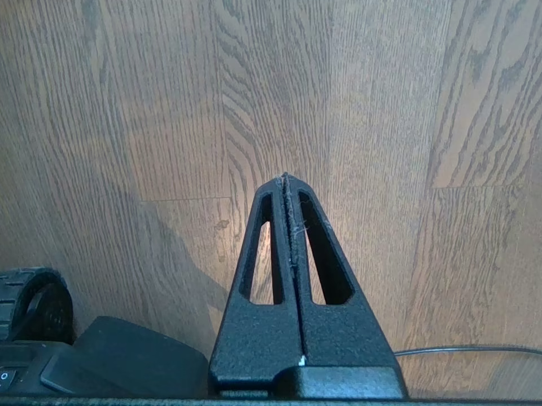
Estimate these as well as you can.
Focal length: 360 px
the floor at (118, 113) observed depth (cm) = 43.0
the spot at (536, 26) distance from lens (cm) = 40.4
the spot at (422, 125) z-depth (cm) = 44.0
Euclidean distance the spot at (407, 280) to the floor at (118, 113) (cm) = 44.7
